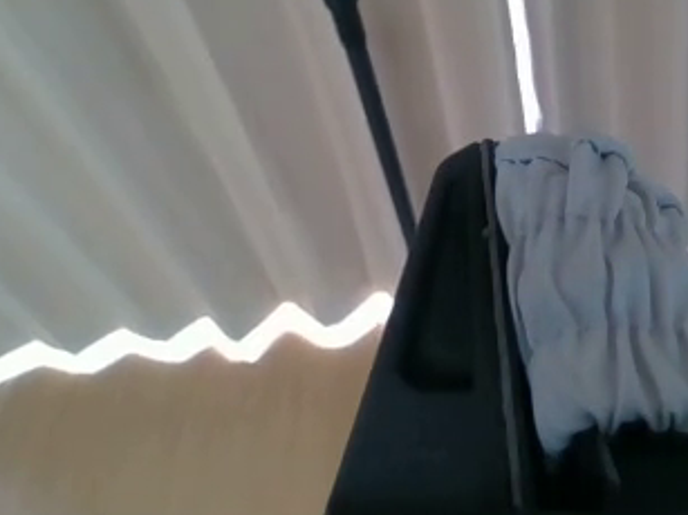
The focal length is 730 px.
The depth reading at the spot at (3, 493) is 1.5 m.
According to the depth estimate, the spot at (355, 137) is 1.0 m from the camera.
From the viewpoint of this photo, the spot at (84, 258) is 1.3 m away.
